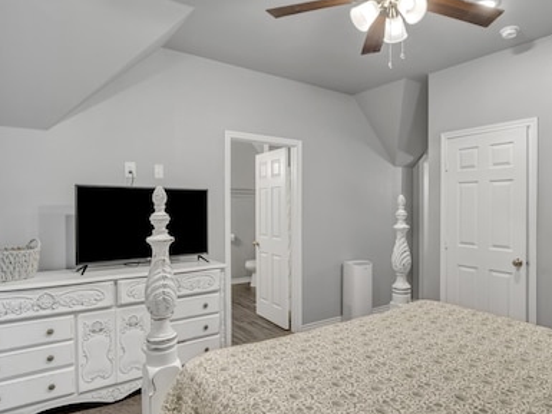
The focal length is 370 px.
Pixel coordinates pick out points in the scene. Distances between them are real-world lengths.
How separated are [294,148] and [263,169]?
0.67 m

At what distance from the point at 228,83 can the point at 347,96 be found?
1.50 metres

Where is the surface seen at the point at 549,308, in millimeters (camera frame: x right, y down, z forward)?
(2182, 810, 2643)

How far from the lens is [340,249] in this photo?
4.17 m

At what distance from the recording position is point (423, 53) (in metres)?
3.12

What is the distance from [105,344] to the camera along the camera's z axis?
102 inches

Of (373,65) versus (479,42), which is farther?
(373,65)

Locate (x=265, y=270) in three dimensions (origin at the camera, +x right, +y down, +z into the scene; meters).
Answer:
(-0.09, 0.76, 4.45)

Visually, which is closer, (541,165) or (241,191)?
(541,165)

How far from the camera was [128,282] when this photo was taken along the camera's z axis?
265 centimetres

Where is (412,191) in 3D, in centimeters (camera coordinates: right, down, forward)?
(183, -21, 467)

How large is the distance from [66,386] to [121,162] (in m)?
1.60

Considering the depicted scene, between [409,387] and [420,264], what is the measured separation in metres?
3.62

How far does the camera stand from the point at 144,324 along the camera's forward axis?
8.88 feet

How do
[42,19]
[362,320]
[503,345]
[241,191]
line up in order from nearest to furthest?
[503,345]
[362,320]
[42,19]
[241,191]

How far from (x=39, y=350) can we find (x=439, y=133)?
3589mm

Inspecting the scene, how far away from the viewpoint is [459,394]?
1105mm

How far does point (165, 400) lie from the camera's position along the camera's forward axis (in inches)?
56.2

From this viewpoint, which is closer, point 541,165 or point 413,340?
point 413,340

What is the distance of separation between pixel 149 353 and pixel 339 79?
3.21m

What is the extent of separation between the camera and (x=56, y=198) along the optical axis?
114 inches

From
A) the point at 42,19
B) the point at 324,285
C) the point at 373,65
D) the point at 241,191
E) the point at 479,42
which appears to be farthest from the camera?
the point at 241,191

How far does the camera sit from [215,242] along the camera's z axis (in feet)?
11.3
